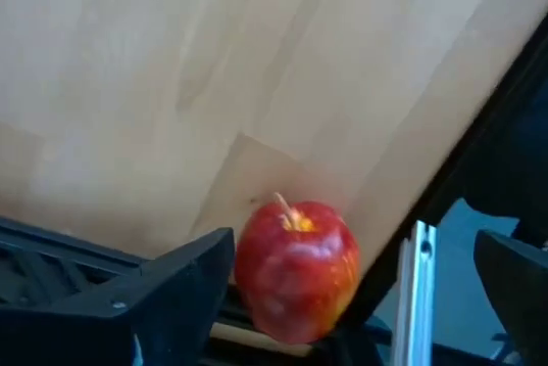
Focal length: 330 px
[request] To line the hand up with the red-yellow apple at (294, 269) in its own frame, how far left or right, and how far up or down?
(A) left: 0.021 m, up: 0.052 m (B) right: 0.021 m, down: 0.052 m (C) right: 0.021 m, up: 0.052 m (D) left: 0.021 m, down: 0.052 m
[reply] (D) left: 0.021 m, down: 0.052 m
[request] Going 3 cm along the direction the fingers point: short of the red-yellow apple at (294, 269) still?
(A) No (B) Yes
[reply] (B) Yes
